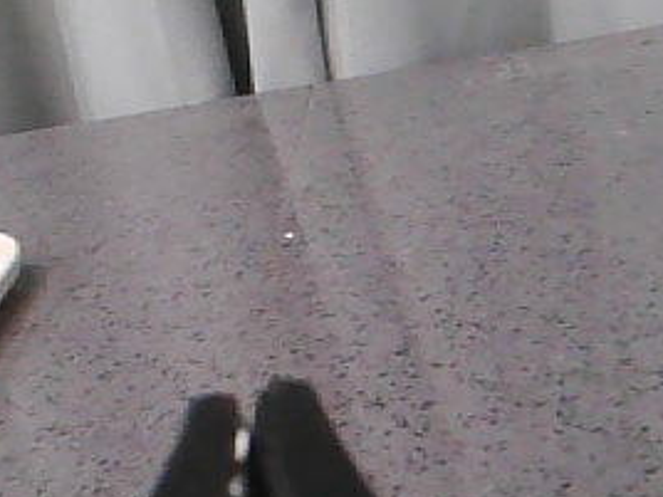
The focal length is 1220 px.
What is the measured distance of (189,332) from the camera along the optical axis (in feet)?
1.326

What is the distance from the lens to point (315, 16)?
64.2cm

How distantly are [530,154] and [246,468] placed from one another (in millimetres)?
416

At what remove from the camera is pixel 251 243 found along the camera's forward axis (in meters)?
0.464

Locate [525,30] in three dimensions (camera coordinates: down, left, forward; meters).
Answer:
(-0.121, -0.108, 0.679)

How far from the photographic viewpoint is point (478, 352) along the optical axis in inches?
14.15

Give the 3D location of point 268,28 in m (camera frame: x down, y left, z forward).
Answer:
(-0.117, 0.033, 0.639)

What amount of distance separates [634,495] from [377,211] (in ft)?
0.669

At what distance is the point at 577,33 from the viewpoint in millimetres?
680

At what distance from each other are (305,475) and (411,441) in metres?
0.230

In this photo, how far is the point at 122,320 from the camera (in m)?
0.421

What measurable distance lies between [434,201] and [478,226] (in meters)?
0.034

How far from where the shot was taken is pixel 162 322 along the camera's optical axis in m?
0.414

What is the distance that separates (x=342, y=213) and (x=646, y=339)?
15.7cm

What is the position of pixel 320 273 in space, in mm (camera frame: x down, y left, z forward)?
(9, 4, 429)

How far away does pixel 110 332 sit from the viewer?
415 millimetres

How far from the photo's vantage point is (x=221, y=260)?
17.87 inches

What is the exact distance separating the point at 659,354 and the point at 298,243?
0.155m
